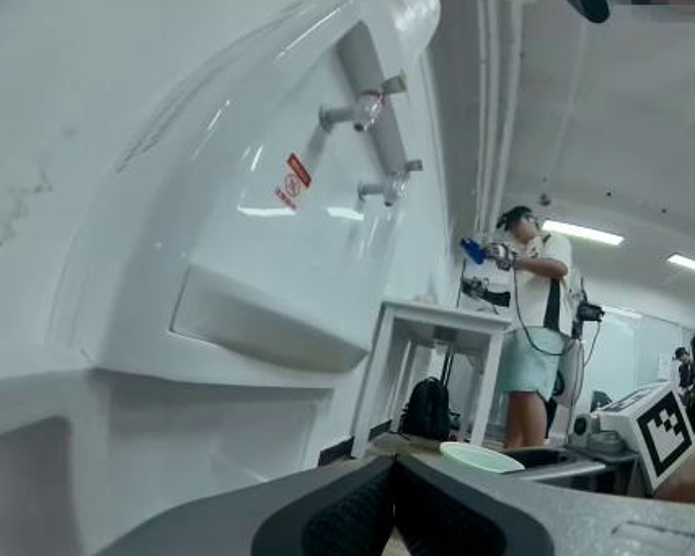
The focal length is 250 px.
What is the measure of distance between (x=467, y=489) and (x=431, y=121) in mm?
2160

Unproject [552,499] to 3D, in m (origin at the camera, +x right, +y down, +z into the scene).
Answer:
(0.056, 0.061, 0.036)

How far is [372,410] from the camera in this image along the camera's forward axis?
1.059 metres

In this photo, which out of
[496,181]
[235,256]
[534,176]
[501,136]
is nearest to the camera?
[235,256]

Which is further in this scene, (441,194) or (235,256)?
(441,194)

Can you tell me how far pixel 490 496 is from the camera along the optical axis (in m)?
0.046

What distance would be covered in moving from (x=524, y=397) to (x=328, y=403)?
3.589 ft

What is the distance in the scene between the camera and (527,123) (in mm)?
2639

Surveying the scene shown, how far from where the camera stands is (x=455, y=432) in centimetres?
166.4

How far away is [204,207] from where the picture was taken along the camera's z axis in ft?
0.406

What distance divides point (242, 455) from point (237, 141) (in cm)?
40.1

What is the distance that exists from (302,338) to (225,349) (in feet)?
0.162

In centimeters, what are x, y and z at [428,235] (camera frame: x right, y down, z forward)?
(67.2, -37.8, 204.6)

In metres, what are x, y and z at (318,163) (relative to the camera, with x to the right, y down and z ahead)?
(-0.031, -0.117, 0.254)

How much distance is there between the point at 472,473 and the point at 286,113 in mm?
272

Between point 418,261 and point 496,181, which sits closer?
point 418,261

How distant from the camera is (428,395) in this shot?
1789 millimetres

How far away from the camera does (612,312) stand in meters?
2.988

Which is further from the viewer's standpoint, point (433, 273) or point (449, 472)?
point (433, 273)

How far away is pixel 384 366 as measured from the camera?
43.98 inches

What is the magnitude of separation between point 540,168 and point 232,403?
15.252ft

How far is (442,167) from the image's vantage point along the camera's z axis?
2.278 meters

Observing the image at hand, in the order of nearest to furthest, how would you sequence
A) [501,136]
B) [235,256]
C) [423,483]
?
[423,483]
[235,256]
[501,136]
